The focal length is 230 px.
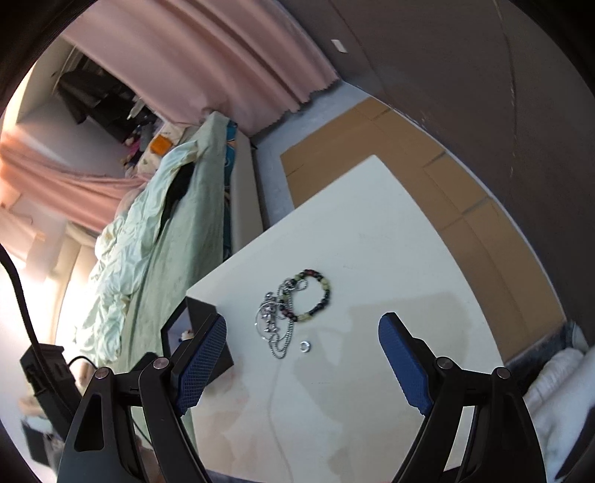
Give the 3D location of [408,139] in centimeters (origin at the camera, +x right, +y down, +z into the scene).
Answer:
(44.6, -48.3, 78.8)

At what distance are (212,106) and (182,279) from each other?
1303 millimetres

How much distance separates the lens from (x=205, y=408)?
11.21 inches

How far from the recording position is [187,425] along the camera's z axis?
297 millimetres

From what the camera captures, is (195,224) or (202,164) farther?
(202,164)

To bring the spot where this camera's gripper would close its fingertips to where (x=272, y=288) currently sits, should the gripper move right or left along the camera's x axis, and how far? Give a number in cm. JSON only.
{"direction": "left", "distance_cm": 4.0}

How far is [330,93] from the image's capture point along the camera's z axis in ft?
4.311

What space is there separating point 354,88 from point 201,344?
1616mm

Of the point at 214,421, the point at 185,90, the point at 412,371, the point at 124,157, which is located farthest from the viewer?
the point at 124,157

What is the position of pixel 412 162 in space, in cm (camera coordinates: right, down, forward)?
(42.1, -35.6, 74.2)

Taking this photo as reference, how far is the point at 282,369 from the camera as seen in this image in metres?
0.244

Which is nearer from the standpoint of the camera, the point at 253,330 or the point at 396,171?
the point at 253,330

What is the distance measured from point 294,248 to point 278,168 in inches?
42.01

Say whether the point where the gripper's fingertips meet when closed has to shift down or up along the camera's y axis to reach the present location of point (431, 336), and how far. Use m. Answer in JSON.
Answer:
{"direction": "down", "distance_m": 0.033}

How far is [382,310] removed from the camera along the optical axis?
0.205m

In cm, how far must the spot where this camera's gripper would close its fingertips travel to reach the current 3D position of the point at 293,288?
15.0

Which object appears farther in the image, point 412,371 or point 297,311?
point 297,311

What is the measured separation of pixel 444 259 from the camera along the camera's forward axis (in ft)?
0.597

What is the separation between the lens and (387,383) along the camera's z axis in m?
0.173

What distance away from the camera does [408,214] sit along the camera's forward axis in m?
0.221

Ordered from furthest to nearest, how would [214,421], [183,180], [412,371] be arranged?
1. [183,180]
2. [214,421]
3. [412,371]

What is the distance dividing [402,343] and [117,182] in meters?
2.168

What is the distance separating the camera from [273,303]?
0.283 meters

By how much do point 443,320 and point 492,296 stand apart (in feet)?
1.553

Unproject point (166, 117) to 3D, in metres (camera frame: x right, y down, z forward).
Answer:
(-0.858, -0.883, 1.079)

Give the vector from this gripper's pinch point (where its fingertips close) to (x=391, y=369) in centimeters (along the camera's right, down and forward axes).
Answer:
(8.0, 6.5, 4.7)

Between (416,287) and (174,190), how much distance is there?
2.701ft
